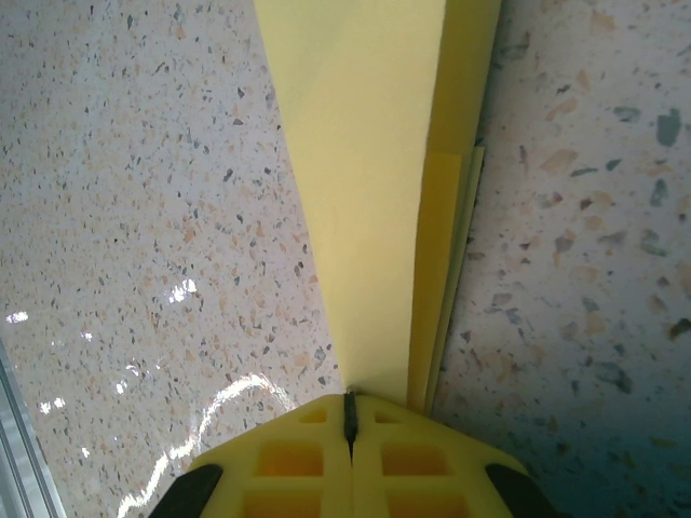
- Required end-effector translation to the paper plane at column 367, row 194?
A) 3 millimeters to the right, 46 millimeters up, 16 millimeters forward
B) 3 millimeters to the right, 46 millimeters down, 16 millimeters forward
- A
